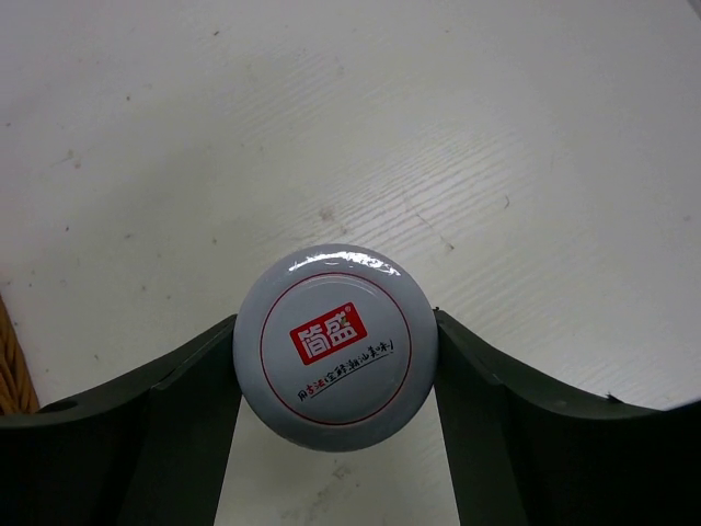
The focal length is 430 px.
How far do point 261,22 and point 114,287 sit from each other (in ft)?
0.548

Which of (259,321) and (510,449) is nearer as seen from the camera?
(510,449)

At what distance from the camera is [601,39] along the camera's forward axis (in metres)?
0.231

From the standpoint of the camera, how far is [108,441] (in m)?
0.066

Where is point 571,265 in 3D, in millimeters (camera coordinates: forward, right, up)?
(220, 112, 1)

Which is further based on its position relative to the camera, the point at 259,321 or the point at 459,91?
the point at 459,91

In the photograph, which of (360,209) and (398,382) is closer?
(398,382)

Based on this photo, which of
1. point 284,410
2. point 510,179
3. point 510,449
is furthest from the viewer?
point 510,179

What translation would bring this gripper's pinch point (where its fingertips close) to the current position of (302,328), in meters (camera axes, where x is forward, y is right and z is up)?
(-0.027, -0.009, 0.002)

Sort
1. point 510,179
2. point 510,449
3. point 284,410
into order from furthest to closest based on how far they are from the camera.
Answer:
point 510,179 > point 284,410 > point 510,449

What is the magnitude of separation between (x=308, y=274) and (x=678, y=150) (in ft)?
0.715

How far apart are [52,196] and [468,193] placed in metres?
0.227

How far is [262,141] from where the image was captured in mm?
233

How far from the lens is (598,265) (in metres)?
0.219

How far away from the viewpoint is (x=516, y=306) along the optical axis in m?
0.219

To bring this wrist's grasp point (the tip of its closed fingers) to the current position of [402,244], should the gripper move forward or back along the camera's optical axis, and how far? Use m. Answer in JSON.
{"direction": "forward", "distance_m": 0.075}

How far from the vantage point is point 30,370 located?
227 millimetres

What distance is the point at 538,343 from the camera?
0.712 ft

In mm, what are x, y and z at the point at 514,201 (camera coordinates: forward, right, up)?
(224, 84, 34)

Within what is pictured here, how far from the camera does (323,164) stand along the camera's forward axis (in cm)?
23.0

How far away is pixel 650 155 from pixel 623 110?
0.028 metres

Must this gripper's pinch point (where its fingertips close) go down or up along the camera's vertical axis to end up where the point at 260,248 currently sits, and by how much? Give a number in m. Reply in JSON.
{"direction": "up", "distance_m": 0.029}

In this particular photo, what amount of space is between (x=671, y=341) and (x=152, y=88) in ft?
1.005

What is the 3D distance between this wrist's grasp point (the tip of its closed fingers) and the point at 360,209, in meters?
0.093

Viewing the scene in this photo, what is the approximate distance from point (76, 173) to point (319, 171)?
13.5 cm

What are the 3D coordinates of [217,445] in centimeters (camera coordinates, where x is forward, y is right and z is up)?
(11.7, -3.7, -4.9)

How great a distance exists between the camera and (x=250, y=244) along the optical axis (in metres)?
0.228
